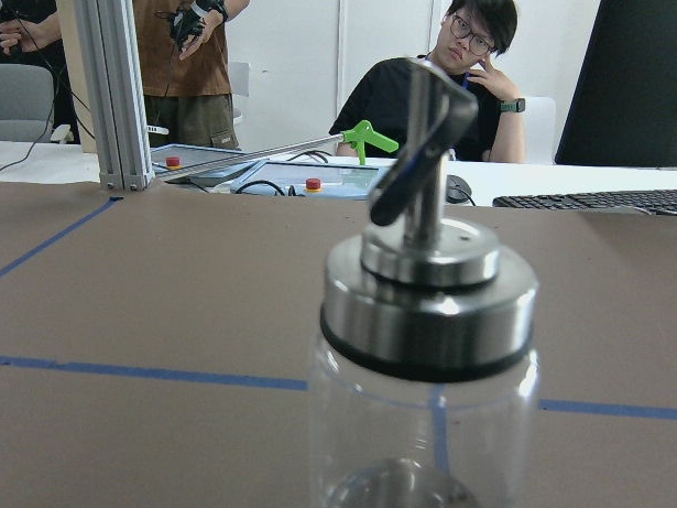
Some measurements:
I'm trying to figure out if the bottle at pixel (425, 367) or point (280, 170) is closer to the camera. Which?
The bottle at pixel (425, 367).

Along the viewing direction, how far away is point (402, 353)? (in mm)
128 millimeters.

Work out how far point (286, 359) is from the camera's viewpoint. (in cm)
36.3 centimeters.

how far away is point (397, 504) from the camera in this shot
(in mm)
143 millimeters.

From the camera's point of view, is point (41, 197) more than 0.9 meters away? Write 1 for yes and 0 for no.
0

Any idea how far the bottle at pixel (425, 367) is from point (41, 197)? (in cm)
69.7 centimeters.

